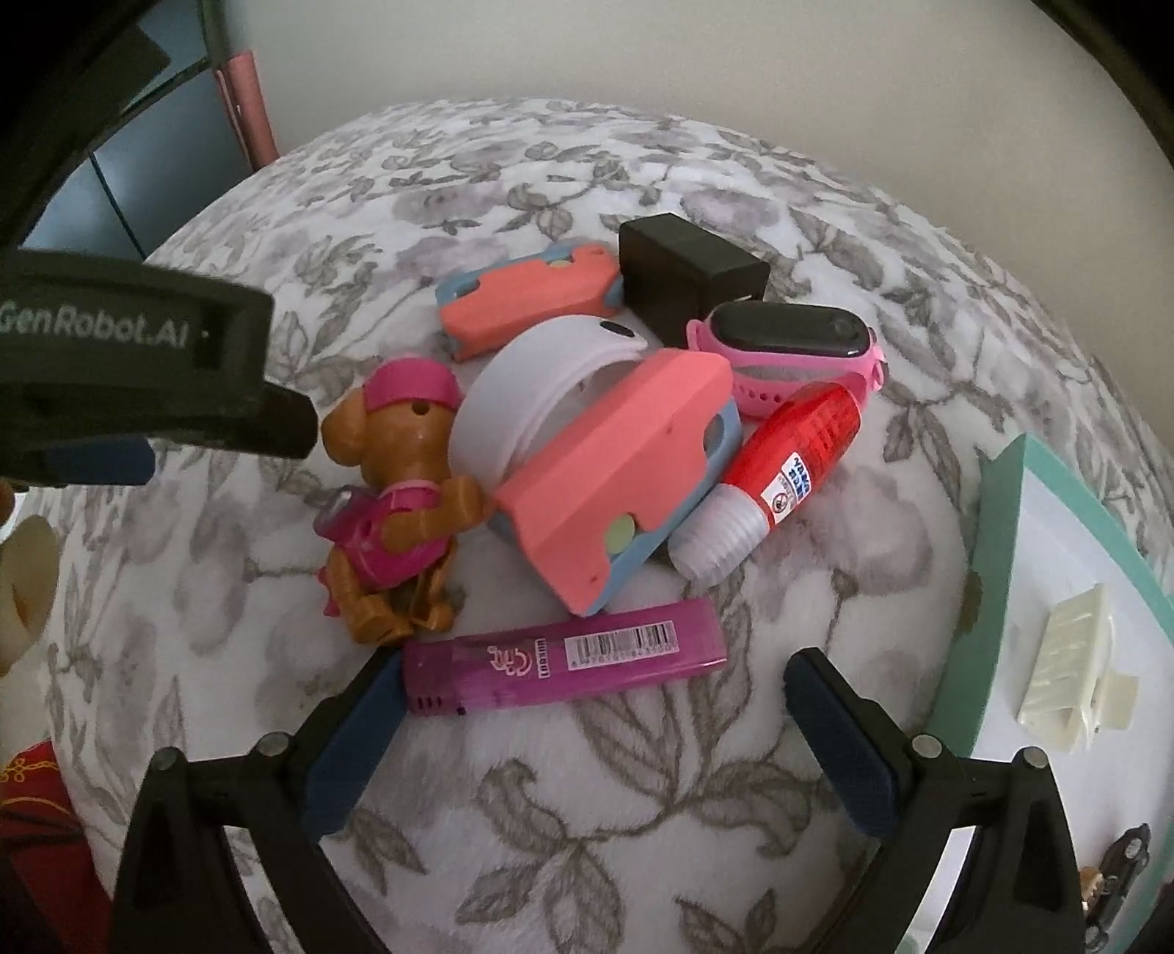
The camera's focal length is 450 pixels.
Could you tell me whether the purple lighter would fit into a gap 3.7 cm wide? True or false? True.
Give the depth of the purple lighter relative to the camera. I need it in cm. Leave out the unit. 10.0
Please compute the straight-line distance between the floral blanket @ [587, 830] and the purple lighter @ [560, 665]. I need it in cm. Leave out the unit. 4.4
